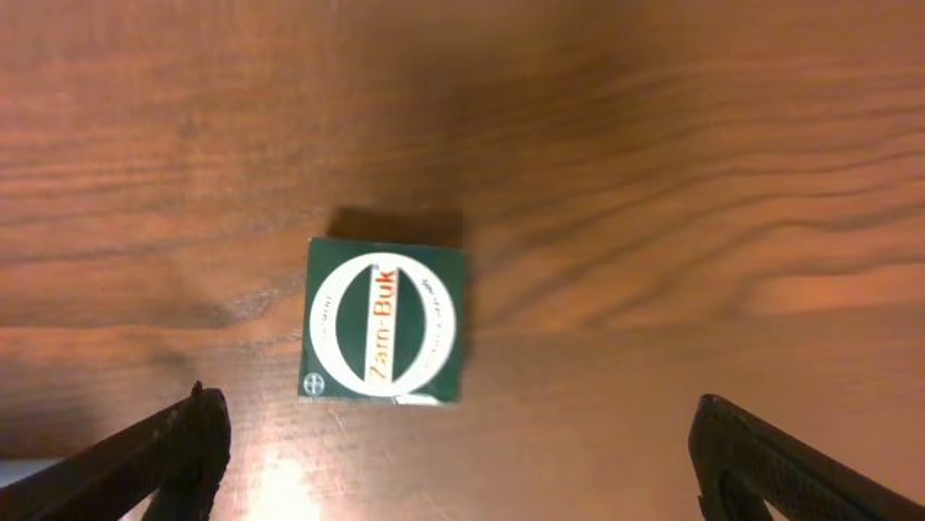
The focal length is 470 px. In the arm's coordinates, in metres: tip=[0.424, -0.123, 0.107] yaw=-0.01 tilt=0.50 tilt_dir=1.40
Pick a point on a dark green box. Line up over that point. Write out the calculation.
Dark green box: at (383, 332)
Spot straight below the gripper: (438, 363)
Error right in the image ≈ -0.021 m
Error up in the image ≈ 0.012 m
Image right, in the arm's axes = (cos(yaw), sin(yaw)) = (cos(-0.01), sin(-0.01)) = (1.000, -0.010)
Image up, in the arm's axes = (-sin(yaw), cos(yaw)) = (0.010, 1.000)
Move = error right * image right + error up * image up = -0.021 * (1.000, -0.010) + 0.012 * (0.010, 1.000) = (-0.021, 0.012) m
Goal = tip + move = (0.424, -0.123) + (-0.021, 0.012) = (0.403, -0.111) m
Distance to move = sqrt((-0.021)^2 + 0.012^2) = 0.024 m
Lined up before the move (within 0.02 m)? 0.024 >= 0.02, so no
